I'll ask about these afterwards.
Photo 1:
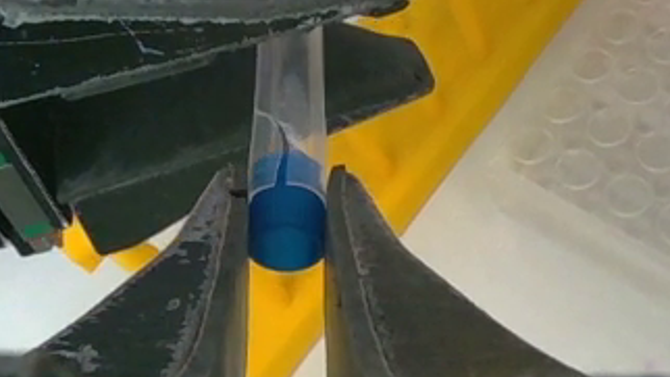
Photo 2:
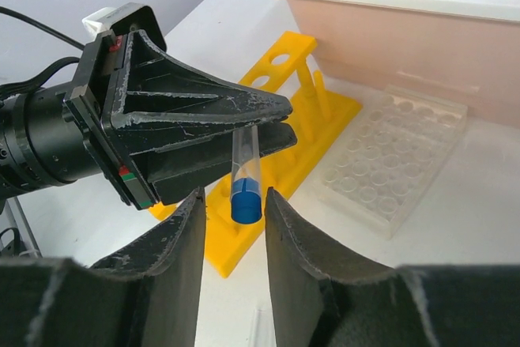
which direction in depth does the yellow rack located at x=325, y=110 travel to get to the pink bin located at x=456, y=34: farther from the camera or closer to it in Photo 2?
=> Closer
